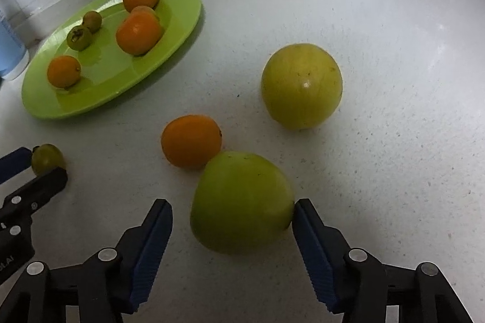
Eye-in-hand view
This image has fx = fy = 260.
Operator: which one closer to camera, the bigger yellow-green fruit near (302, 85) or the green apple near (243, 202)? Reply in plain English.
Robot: Comparing the bigger yellow-green fruit near (302, 85) and the green apple near (243, 202), the smaller distance from the camera belongs to the green apple.
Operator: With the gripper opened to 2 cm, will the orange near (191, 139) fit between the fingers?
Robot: Nope
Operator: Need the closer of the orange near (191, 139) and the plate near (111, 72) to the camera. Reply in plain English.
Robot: The nearer to the camera, of the orange near (191, 139) and the plate near (111, 72), is the orange.
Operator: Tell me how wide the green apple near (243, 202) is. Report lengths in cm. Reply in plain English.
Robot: For the green apple near (243, 202), the width is 4.3 cm.
